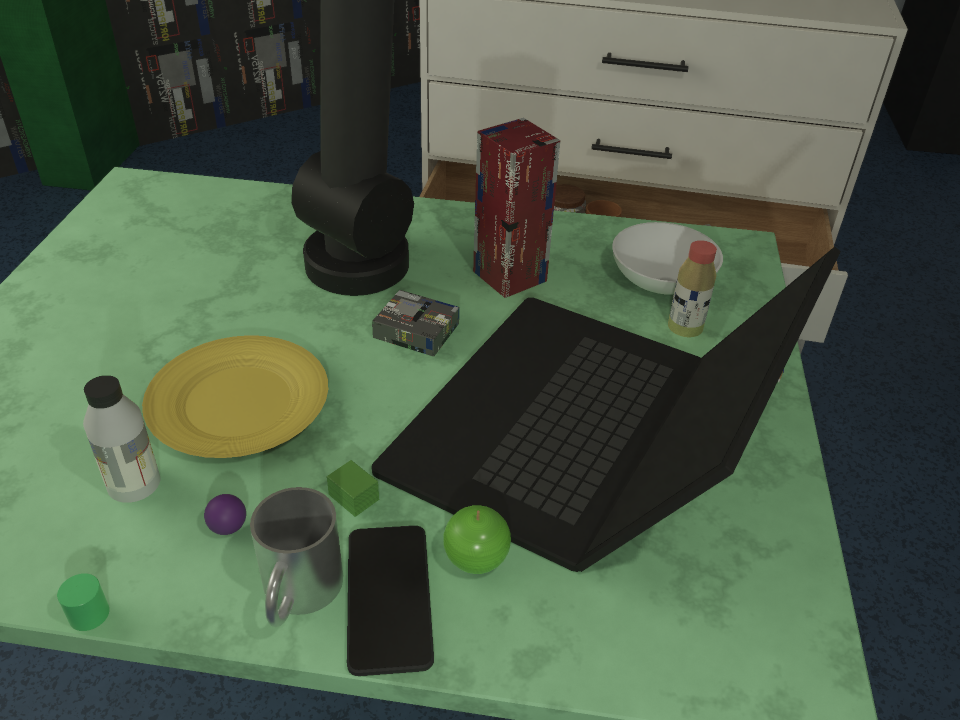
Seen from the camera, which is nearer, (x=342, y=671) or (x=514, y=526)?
(x=342, y=671)

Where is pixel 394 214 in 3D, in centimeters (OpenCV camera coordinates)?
(-10.5, -17.9, 108.2)

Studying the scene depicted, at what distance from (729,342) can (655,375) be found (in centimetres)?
9.1

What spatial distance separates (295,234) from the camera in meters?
1.22

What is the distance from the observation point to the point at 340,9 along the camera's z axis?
0.93m

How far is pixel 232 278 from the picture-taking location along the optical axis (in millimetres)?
1133

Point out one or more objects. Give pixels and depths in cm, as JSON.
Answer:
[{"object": "mug", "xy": [298, 569], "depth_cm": 71.7}, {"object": "ball", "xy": [225, 514], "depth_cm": 79.7}]

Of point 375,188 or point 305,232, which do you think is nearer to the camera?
point 375,188

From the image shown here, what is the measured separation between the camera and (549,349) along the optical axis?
1023 mm

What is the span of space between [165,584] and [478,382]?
0.38 metres

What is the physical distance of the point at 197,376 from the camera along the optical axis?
3.204ft

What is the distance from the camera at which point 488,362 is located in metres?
1.00

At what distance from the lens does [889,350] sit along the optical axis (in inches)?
86.59

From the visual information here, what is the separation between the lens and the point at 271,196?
129.4cm

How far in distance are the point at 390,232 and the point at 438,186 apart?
0.83 m

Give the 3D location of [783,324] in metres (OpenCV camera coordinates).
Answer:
(0.276, -0.032, 0.802)

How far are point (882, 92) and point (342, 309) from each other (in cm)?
108.0

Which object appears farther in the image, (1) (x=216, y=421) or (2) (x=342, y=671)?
(1) (x=216, y=421)
